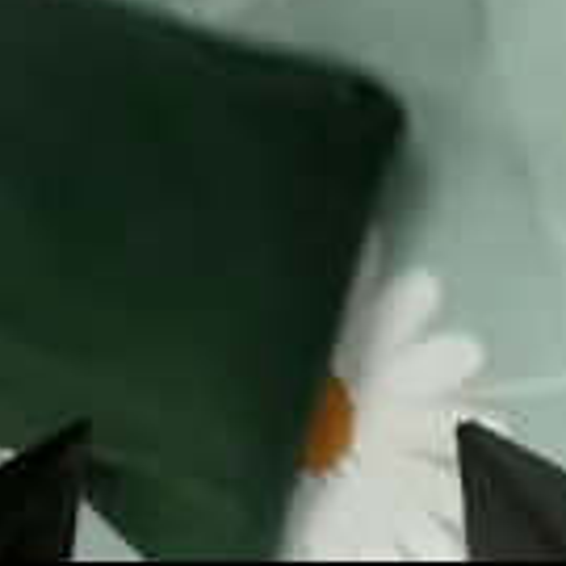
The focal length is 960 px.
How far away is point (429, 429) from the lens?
0.25 metres

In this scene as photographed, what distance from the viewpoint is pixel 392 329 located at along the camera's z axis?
24.6cm

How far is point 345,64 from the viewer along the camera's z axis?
23.5 cm

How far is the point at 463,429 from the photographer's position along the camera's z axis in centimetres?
19.6

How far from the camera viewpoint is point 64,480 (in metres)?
0.17

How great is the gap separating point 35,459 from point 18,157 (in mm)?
137

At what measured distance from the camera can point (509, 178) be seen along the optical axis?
0.727ft

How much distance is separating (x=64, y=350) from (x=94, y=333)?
0.01 m

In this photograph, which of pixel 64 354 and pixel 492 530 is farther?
pixel 64 354

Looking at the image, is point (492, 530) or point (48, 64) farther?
point (48, 64)

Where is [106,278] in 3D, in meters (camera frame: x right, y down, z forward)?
(-0.052, -0.001, 0.281)

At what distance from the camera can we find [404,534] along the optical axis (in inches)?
10.14

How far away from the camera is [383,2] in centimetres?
22.5

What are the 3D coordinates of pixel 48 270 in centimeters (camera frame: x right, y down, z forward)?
(-7.2, -0.4, 29.2)

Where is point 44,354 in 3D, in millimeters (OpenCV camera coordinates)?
(-76, 23, 303)

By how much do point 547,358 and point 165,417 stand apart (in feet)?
0.38

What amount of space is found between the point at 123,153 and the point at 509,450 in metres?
0.14

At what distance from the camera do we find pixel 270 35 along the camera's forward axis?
0.24m

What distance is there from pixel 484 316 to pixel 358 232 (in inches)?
1.44

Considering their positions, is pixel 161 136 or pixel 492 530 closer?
pixel 492 530

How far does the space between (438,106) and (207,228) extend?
0.231 ft
